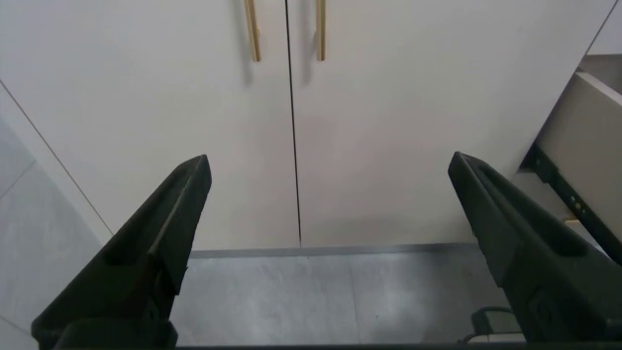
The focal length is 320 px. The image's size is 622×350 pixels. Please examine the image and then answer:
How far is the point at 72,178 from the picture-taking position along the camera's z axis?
56.1cm

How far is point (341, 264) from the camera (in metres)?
0.86

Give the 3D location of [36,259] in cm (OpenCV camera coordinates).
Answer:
(-45.4, 13.9, 51.8)

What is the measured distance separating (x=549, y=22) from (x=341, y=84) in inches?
11.18

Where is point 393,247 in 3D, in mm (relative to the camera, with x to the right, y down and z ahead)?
(225, 197, 872)

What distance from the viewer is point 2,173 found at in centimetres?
46.9

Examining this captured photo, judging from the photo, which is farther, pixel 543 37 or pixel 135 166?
pixel 135 166

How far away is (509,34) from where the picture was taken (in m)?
0.43

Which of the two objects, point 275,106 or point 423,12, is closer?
point 423,12

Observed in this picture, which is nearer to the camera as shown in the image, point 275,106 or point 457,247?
point 275,106

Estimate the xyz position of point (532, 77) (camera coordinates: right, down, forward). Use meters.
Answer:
(0.331, -0.145, 0.479)

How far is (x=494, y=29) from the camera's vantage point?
42.6 cm

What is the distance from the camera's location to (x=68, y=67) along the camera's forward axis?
1.399 ft

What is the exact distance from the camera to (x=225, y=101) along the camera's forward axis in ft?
1.57

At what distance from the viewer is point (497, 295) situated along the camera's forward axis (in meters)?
0.78

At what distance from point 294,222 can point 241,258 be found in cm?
26.9

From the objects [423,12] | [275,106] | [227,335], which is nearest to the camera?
[423,12]

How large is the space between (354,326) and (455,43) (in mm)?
621

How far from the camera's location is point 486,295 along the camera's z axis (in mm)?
783

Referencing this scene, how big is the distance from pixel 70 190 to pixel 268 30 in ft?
1.55

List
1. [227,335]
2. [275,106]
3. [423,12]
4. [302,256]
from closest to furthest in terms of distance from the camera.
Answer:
[423,12] → [275,106] → [227,335] → [302,256]

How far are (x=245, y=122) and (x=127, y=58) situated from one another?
0.588 feet

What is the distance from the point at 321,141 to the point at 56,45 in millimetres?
385
